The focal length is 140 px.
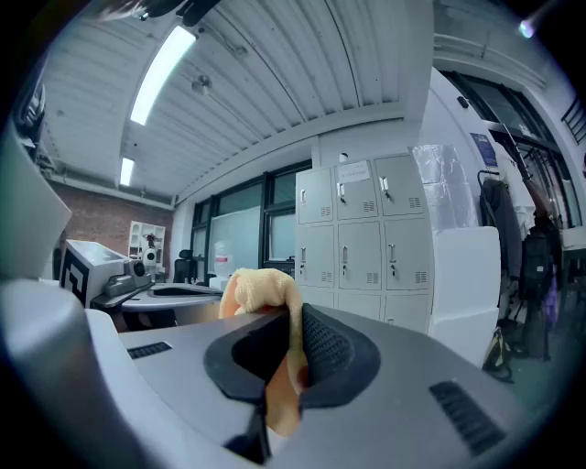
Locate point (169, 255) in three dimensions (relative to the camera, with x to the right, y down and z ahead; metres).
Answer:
(-4.099, 0.652, 3.581)

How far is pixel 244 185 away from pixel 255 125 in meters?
1.261

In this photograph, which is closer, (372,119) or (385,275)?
(385,275)

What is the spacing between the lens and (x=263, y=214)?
7.330ft

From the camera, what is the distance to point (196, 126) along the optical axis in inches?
56.56

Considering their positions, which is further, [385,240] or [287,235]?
[287,235]

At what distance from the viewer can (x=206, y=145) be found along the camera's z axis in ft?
6.104

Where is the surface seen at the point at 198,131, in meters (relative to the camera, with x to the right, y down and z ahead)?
(-1.457, -1.552, 1.529)

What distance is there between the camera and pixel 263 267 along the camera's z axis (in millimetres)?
2096

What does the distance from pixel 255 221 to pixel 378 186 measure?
2.017m

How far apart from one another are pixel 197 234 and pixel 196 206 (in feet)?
2.843

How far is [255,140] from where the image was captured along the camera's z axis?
193.3 centimetres

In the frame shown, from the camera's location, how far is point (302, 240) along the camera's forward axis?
103.4cm

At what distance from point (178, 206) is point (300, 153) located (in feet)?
14.189

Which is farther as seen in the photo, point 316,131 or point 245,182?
point 245,182

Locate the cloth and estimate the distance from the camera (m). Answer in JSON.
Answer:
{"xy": [261, 284], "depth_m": 0.091}

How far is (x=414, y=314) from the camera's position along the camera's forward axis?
0.620 metres

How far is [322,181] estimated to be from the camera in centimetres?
101.5
